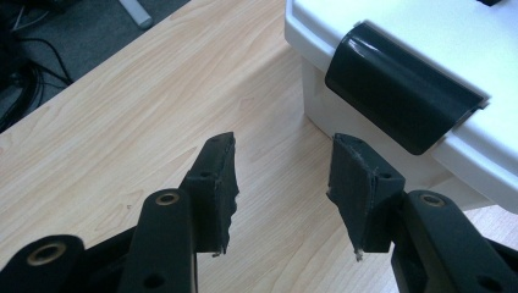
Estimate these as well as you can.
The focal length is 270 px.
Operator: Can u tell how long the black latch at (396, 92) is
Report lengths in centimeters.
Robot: 6.6 centimeters.
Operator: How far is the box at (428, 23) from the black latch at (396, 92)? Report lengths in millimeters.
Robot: Around 44 millimeters, point to point.
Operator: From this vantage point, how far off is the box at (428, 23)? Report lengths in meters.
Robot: 0.135 meters, roughly.
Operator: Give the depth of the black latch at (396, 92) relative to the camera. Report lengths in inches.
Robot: The depth is 5.0 inches.
